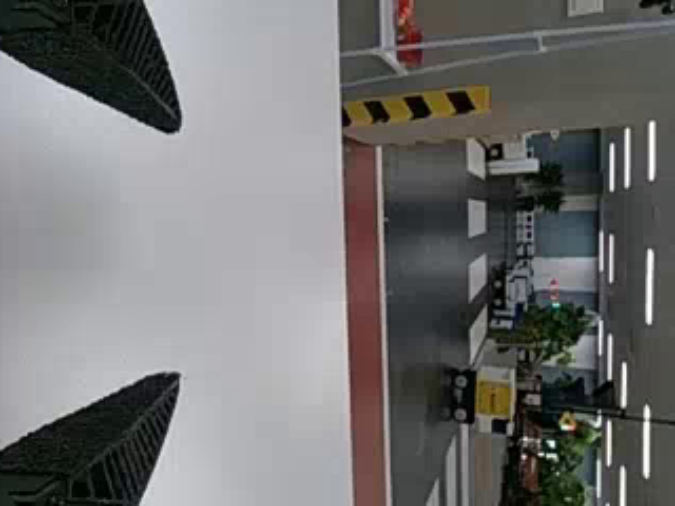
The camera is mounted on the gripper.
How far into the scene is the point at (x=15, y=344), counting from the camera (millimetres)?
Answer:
207 millimetres
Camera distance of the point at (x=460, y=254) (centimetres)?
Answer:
578 centimetres
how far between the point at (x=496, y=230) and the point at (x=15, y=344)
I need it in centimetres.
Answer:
950 centimetres
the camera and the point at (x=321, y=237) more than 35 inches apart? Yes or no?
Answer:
No
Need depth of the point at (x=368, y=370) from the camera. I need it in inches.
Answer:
114 inches
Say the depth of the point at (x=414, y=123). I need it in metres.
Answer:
2.14 metres
